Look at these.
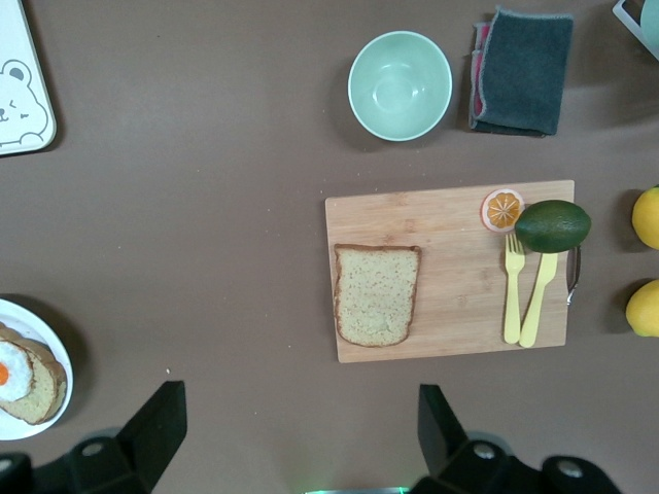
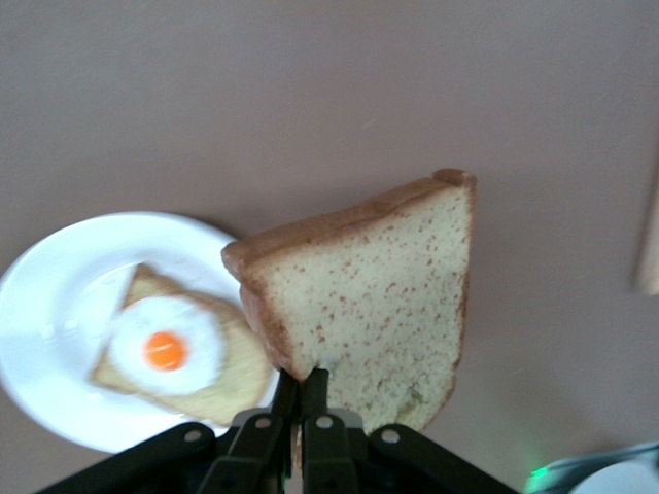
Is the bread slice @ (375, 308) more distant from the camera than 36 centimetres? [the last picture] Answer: Nope.
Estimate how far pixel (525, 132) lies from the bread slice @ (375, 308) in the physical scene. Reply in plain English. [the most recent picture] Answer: Straight line: 27.1 centimetres.
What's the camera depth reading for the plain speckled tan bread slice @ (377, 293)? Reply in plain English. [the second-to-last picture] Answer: Around 55.5 centimetres.
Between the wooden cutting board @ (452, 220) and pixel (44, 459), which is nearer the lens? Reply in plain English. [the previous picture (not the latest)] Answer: Closer: the wooden cutting board @ (452, 220)
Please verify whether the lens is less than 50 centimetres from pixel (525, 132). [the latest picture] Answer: Yep.
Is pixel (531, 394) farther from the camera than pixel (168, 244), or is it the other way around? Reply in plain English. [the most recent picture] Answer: Pixel (531, 394) is further.
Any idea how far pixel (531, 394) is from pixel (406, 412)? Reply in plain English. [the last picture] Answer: It comes to 33.2 centimetres.
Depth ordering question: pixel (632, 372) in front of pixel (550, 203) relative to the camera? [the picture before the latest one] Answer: Nope.
